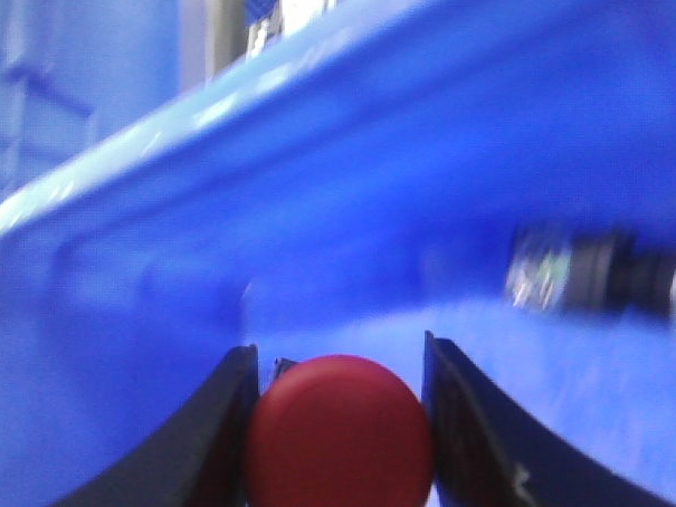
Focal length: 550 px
how far away is the surface at (431, 236) from the camera in this shot 29.3 centimetres
Depth of the surface at (352, 273) from the viewer? 32.1 centimetres
Give me the direct distance from the surface at (180, 354) to the surface at (352, 273). 11.2 centimetres
